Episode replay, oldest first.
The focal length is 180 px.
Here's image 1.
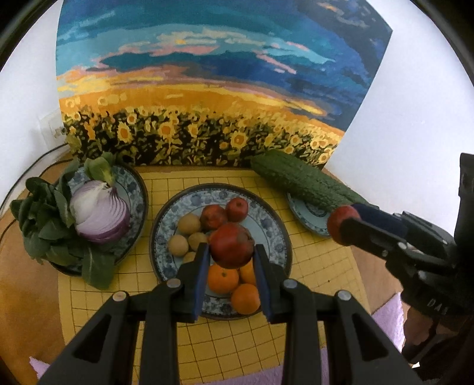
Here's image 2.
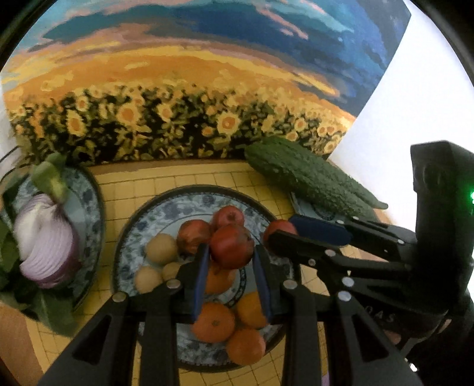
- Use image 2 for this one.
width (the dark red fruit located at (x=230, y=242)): 29 millimetres
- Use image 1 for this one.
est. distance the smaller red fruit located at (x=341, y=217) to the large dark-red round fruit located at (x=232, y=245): 83 millimetres
